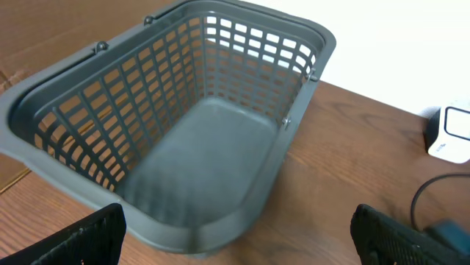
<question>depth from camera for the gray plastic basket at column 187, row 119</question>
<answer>Depth: 59.7 centimeters.</answer>
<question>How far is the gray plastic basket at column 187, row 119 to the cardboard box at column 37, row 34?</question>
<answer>roughly 32.6 centimeters</answer>
